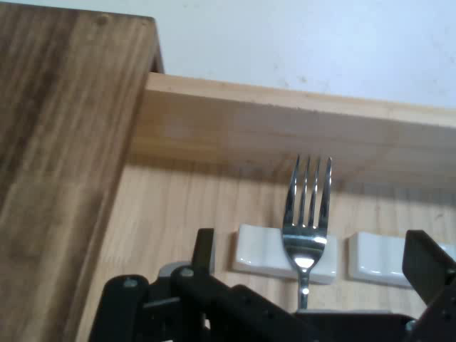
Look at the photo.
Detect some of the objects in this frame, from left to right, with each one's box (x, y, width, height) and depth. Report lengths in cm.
1. light wooden drawer: [79, 73, 377, 268], 34.7 cm
2. silver fork: [282, 156, 49, 155], 30.5 cm

